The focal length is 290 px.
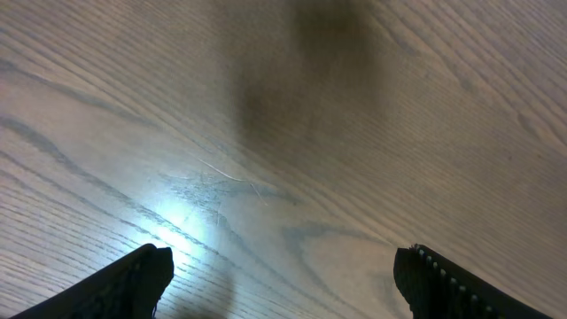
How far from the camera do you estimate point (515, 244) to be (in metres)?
0.322

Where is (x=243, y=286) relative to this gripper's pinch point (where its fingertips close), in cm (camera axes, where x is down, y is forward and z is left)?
(8.5, 17.5, 3.9)

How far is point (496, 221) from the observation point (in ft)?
1.038

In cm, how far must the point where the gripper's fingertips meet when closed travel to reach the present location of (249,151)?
17.8

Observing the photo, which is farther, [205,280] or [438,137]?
[438,137]

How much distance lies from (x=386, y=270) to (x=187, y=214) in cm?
20.6

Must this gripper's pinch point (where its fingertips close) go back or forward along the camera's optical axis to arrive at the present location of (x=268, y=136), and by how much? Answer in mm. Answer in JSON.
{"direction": "forward", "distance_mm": 172}

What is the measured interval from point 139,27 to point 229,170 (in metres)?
0.145

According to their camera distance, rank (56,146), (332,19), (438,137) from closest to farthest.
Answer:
(56,146), (332,19), (438,137)

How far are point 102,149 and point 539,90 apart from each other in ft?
1.481

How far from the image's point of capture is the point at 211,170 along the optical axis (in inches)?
10.23

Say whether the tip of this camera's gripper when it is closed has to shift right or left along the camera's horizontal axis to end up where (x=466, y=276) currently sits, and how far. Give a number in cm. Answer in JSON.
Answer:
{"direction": "right", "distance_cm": 4.6}

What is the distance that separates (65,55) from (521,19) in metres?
0.448

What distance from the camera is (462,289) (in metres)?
0.068

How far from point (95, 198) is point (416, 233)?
12.14 inches

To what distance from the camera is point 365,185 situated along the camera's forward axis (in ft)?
0.941

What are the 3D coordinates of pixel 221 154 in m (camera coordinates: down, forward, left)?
(-0.005, 0.261, 0.059)

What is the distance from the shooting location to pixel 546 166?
324 mm

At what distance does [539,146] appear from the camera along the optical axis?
0.321 metres

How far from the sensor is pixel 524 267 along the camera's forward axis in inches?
12.82

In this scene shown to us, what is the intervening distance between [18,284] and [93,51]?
0.669ft

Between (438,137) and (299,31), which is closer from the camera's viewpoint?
(299,31)

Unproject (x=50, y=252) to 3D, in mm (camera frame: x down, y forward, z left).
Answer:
(77, 240, 199)

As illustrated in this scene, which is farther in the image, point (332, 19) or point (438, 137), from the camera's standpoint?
point (438, 137)

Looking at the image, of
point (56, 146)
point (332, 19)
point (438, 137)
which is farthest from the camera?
point (438, 137)

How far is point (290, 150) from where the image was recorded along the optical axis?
0.272m

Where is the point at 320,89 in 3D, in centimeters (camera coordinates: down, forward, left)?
(-6.8, 27.4, -3.3)
